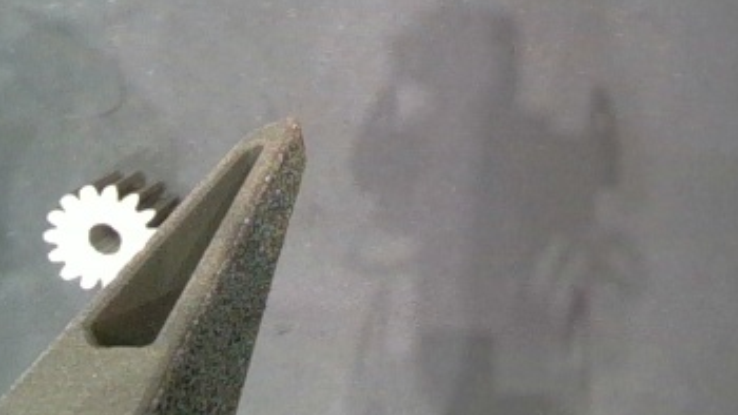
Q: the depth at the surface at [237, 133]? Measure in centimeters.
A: 34.5 cm
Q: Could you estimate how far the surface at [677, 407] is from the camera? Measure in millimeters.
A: 362 mm
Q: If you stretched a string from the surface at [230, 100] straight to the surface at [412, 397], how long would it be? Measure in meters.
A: 0.180 m
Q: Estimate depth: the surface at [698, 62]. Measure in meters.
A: 0.311 m
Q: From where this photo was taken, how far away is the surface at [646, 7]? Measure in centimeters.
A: 30.7 cm
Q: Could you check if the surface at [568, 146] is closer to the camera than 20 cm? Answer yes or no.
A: no
